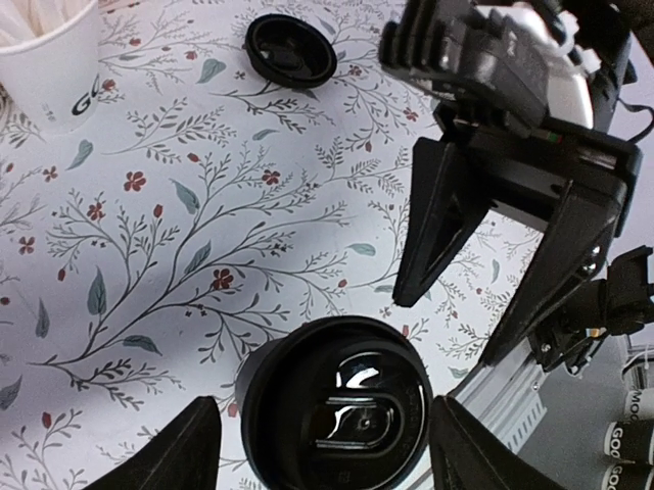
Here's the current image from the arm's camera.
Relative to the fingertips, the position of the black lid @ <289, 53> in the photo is higher.
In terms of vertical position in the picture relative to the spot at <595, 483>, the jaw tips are further up.
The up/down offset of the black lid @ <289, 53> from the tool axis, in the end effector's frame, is 12 centimetres up.
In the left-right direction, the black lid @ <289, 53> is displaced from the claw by 3 centimetres left.
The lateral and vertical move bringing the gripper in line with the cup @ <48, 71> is 16 centimetres left and 11 centimetres up.
